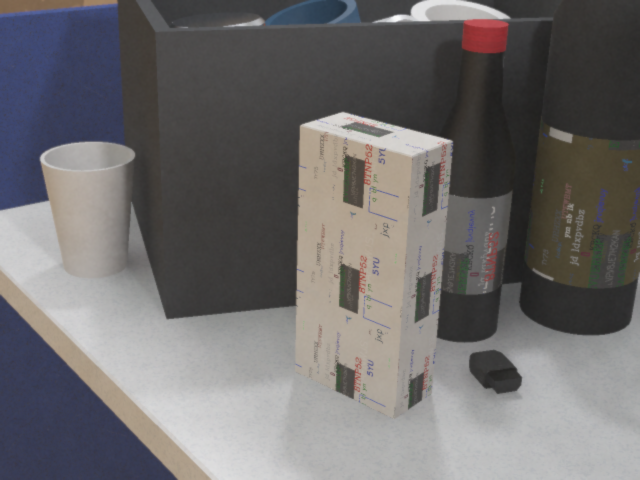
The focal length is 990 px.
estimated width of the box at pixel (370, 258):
0.096 m
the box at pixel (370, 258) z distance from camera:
0.614 m
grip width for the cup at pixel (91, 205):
0.063 m
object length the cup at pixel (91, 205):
0.115 m
